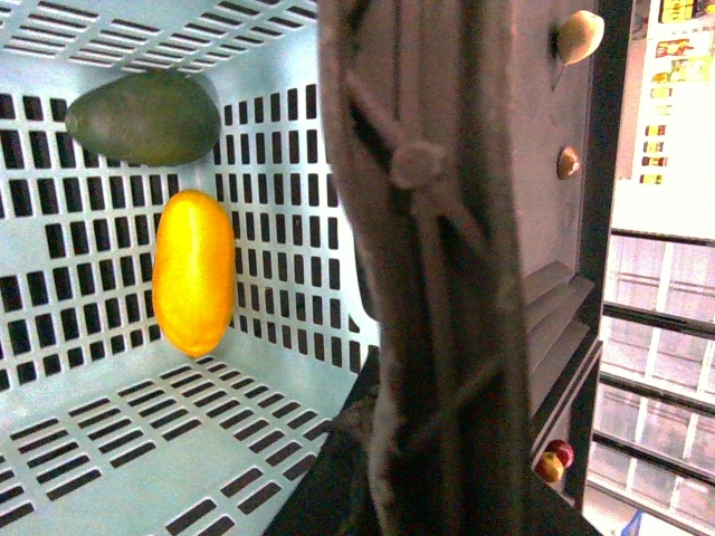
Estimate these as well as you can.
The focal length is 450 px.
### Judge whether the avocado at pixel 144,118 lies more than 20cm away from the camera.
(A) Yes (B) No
A

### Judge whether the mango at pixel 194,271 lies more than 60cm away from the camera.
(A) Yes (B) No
B

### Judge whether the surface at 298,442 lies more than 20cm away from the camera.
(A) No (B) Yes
B

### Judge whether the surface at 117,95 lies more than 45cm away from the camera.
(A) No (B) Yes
A

